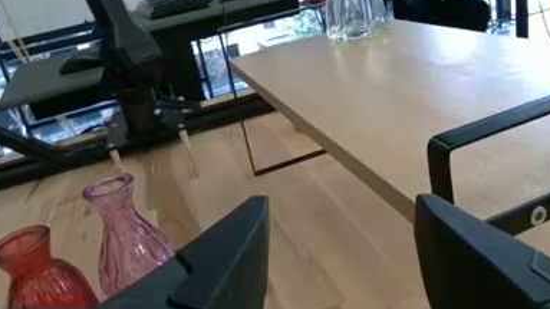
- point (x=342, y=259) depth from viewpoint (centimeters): 39.2
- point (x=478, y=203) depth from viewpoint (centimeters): 16.9
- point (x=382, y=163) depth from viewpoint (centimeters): 21.4
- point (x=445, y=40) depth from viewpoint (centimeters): 39.5
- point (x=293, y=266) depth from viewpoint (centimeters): 39.8
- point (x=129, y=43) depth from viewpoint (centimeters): 67.9
